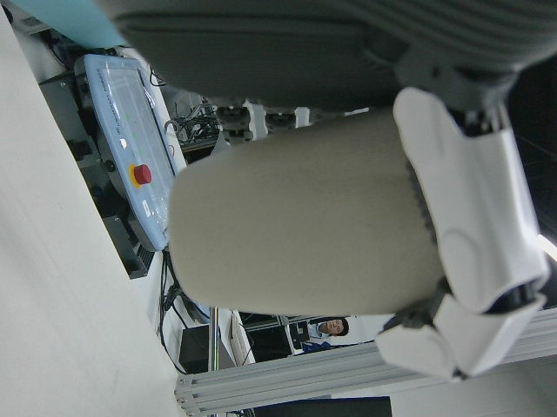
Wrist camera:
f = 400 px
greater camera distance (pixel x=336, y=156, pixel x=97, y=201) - pixel x=97, y=201
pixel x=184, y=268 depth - 5.0 inches
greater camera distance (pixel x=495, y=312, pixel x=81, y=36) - pixel x=81, y=36
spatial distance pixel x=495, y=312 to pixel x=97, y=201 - 24.3 inches
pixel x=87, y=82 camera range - 21.0 inches
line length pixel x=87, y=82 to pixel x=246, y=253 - 20.4 inches
